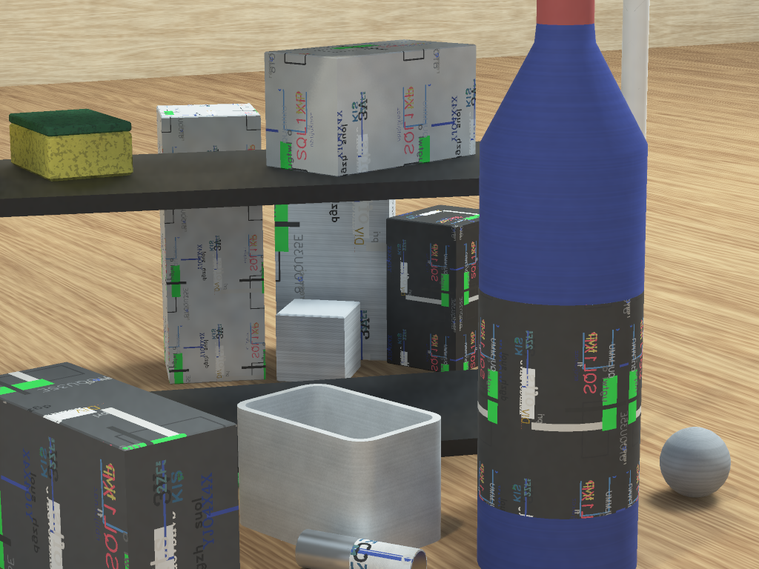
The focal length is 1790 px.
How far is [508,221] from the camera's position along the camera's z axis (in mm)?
919

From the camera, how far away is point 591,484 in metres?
0.94

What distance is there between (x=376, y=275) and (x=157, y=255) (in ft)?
1.61

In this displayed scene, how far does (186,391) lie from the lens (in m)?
1.29

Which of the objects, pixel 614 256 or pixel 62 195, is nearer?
pixel 614 256

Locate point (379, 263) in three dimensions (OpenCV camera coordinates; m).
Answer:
(0.000, -0.017, 1.402)

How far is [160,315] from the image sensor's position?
1.57m

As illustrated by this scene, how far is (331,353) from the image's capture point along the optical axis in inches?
52.92

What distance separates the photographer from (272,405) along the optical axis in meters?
1.06

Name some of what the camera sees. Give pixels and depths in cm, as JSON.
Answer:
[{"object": "battery", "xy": [353, 553], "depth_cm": 95.9}]

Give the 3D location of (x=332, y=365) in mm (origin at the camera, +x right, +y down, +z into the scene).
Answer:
(-35, 61, 1346)

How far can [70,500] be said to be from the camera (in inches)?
35.95

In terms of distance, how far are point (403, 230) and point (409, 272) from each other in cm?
3.2

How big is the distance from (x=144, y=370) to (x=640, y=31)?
489mm

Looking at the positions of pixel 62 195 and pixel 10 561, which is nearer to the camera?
pixel 10 561

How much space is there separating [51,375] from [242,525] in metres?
0.15

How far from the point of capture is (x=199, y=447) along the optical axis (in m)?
0.90

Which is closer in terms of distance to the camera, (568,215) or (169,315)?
(568,215)
